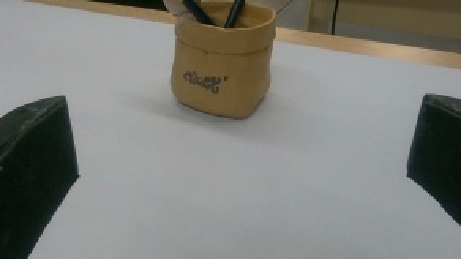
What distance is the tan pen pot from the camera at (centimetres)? about 25.8 cm
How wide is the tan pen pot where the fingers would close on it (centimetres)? about 7.3 cm
